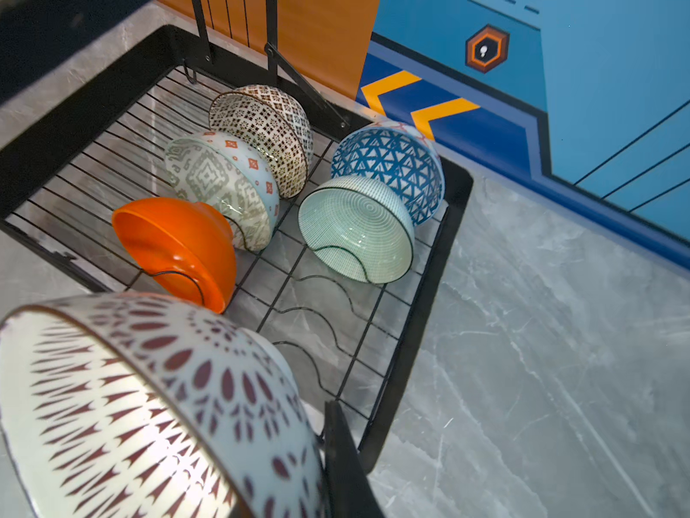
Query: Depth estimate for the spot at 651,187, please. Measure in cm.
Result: About 38.7 cm.
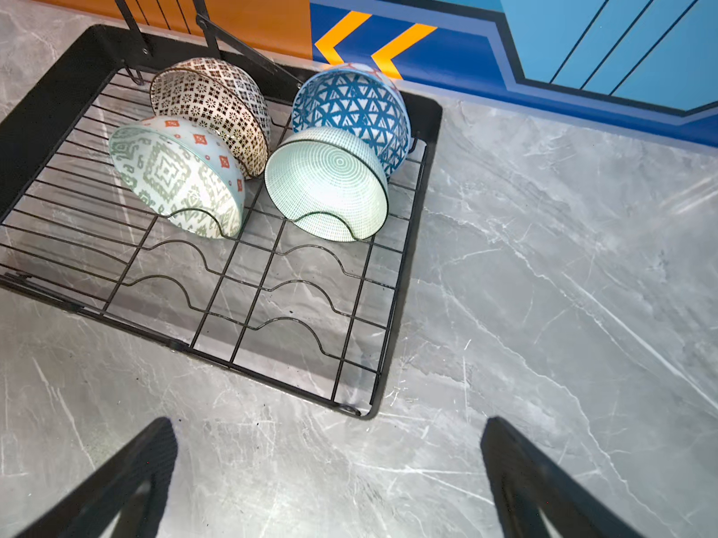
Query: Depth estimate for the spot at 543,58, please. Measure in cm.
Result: About 38.1 cm.
